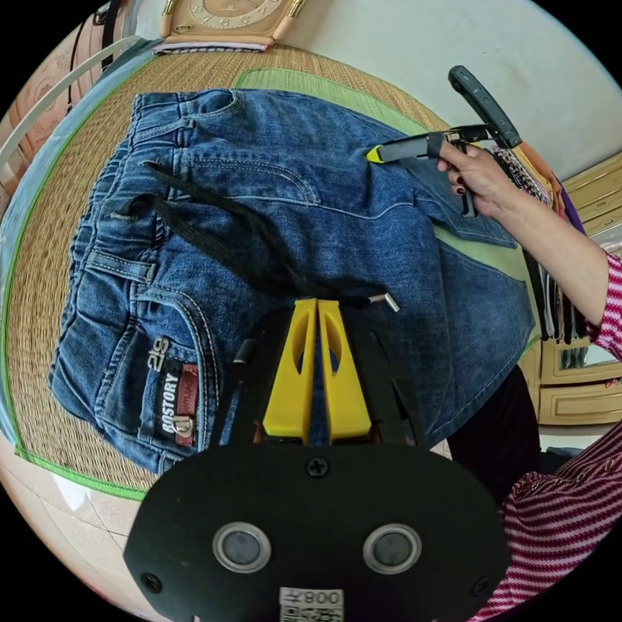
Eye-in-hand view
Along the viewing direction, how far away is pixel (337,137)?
~24 cm
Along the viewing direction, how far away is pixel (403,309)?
~20 cm
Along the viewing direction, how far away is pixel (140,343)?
~12 cm
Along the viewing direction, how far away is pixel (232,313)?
~14 cm
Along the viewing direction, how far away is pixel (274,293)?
~16 cm
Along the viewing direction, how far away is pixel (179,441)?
~11 cm
